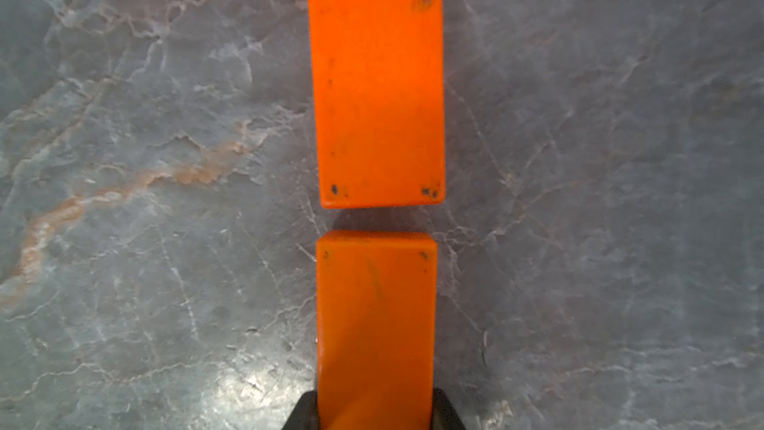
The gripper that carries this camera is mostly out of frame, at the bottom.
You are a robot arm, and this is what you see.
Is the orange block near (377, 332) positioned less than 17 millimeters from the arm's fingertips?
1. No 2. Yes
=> 1. No
